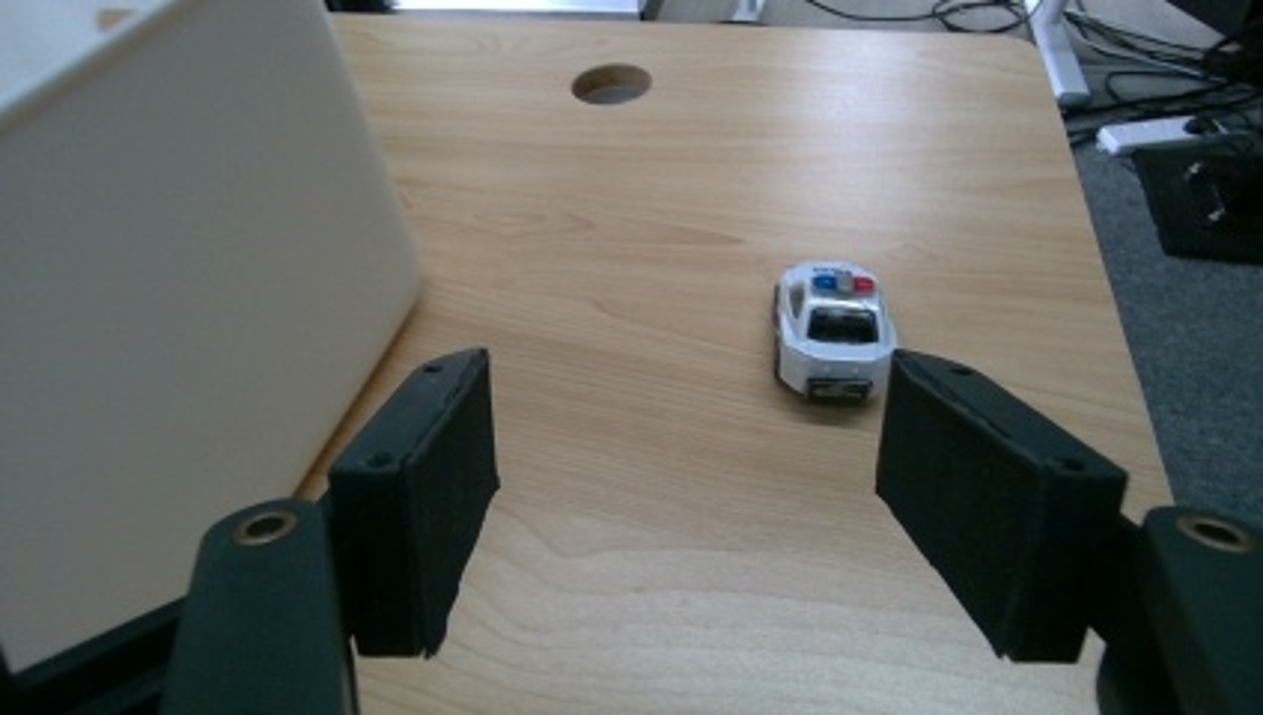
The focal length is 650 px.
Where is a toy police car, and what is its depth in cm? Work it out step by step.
Position in the image: (829, 320)
Edge pixels: (775, 332), (895, 332)
Size in the image = 895 - 775 = 120 px
True size ≈ 4.0 cm
Depth = focal length × true size / size in the image = 650 × 4.0 / 120 = 21.7 cm
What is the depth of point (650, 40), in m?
0.431
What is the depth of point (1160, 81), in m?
1.472
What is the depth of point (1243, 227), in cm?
113.4
